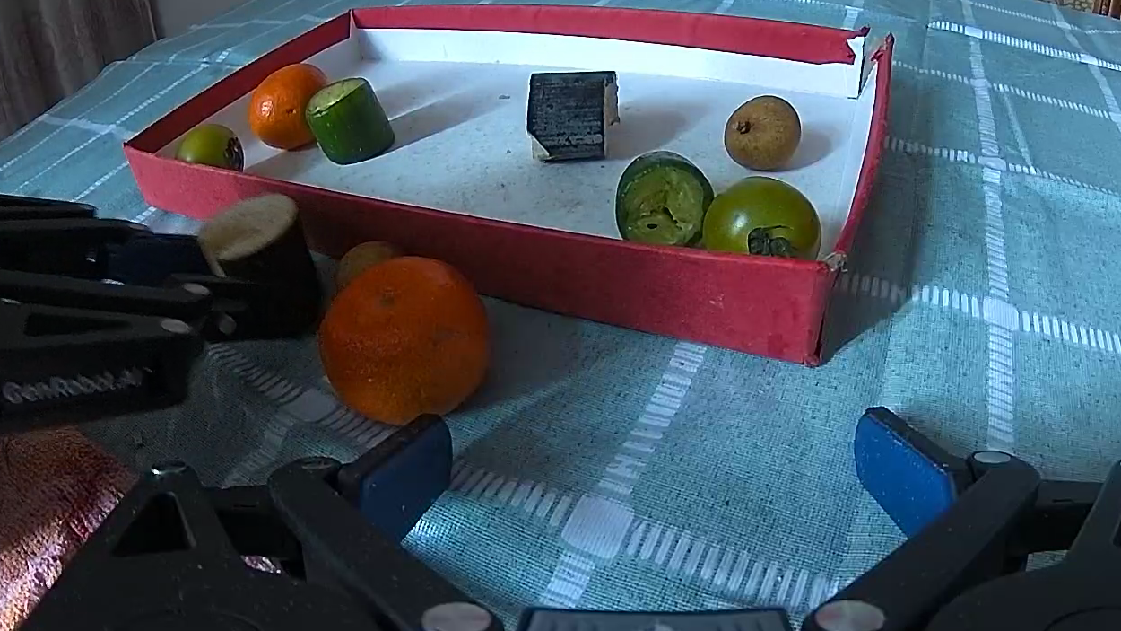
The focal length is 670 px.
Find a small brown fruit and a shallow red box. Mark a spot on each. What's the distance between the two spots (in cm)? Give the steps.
Small brown fruit: at (762, 132), depth ~ 24.5 cm
Shallow red box: at (459, 193), depth ~ 25.5 cm
Offset in the image plane ~ 11.9 cm
Depth offset = 25.5 - 24.5 = 1.0 cm
Total distance = sqrt(offset in the image plane**2 + depth offset**2) = sqrt(11.9**2 + 1.0**2) = 11.9 cm
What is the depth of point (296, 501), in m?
0.074
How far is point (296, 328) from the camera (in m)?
0.185
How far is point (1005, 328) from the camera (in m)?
0.188
